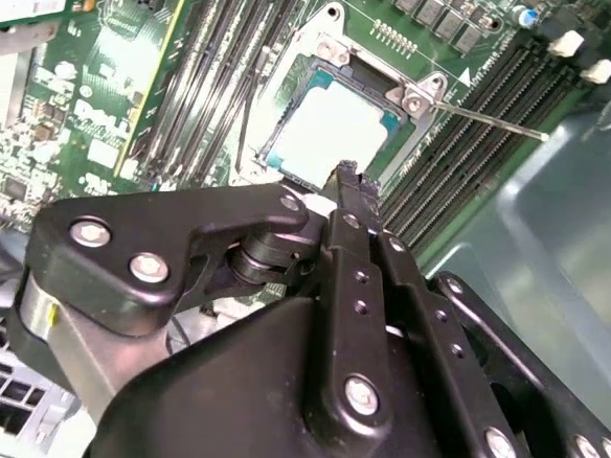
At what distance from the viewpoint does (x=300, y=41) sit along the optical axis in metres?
0.178

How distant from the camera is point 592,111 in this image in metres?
0.185

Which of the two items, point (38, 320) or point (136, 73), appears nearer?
point (38, 320)

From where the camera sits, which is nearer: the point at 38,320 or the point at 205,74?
the point at 38,320

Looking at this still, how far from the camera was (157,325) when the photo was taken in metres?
0.071

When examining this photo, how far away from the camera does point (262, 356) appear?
0.069 metres

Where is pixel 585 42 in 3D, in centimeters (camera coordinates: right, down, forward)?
(11.3, -7.5, 16.2)

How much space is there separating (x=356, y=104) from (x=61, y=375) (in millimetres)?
154

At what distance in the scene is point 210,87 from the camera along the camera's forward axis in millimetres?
189

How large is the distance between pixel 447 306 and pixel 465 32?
0.127m

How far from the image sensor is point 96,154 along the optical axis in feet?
0.699

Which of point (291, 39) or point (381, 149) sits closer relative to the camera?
point (291, 39)

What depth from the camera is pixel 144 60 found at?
0.187 m

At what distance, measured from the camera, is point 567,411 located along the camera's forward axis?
0.283 feet

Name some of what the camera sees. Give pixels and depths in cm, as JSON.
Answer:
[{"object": "lever", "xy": [494, 121], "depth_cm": 14.7}, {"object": "cpu", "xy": [333, 132], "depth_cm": 19.4}]

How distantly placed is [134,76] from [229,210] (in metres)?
0.130

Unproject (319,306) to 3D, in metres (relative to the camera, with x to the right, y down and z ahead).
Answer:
(0.003, 0.016, 0.083)

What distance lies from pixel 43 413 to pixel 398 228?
0.226m
